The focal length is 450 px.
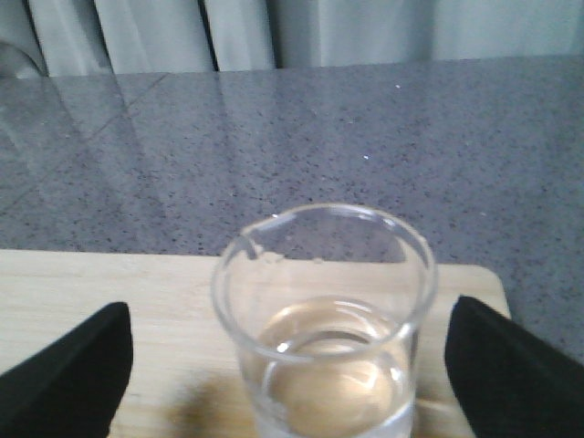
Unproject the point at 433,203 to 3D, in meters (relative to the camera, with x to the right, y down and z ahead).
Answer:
(0.076, -0.003, 0.244)

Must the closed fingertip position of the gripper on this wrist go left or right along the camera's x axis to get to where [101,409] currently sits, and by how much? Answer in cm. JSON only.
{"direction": "left", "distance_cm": 3.7}

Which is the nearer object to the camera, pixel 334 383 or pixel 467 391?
pixel 467 391

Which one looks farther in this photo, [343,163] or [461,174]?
[343,163]

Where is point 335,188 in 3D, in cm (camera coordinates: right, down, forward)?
(2.4, -1.3, 26.8)

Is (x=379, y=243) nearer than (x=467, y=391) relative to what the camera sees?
No

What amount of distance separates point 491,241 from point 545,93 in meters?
0.195

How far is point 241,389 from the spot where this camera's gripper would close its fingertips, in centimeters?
4.1

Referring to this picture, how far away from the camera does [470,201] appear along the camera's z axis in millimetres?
243

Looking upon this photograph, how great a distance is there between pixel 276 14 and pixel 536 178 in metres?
0.306

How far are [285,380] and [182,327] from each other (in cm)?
5.0

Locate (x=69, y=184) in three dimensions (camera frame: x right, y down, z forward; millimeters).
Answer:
(-152, -17, 303)

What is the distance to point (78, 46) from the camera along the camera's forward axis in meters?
0.491

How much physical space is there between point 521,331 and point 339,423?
0.200ft

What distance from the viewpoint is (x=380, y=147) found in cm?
30.4

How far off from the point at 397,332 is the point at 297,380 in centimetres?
3.8

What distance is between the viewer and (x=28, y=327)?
0.175 metres

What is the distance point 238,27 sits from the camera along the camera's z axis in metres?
0.447

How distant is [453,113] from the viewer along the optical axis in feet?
1.100

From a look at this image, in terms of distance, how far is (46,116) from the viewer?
41.5 cm

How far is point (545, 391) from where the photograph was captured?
0.238ft

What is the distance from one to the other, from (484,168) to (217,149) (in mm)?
180

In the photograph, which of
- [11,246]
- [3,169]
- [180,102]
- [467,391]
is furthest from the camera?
[180,102]

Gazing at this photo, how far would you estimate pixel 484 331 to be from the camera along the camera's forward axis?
9.4 centimetres

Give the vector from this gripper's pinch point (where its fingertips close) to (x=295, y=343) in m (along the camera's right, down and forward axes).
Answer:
(-0.001, 0.015, 0.040)

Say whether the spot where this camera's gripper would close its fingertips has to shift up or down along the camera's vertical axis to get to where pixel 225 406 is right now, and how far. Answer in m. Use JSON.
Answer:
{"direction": "down", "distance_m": 0.029}

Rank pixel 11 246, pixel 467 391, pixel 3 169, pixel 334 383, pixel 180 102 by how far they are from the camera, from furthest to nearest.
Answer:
1. pixel 180 102
2. pixel 3 169
3. pixel 11 246
4. pixel 334 383
5. pixel 467 391
